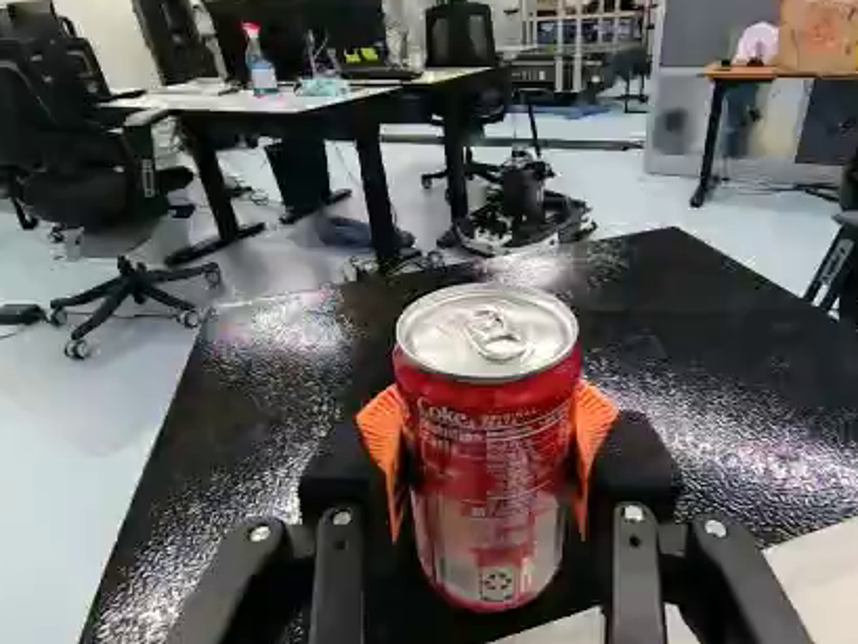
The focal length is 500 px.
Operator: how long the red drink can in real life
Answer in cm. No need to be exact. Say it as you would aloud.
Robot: eleven centimetres
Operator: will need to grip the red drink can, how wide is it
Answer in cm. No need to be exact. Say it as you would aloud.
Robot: five centimetres
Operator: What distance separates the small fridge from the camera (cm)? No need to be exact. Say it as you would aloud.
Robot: thirty centimetres
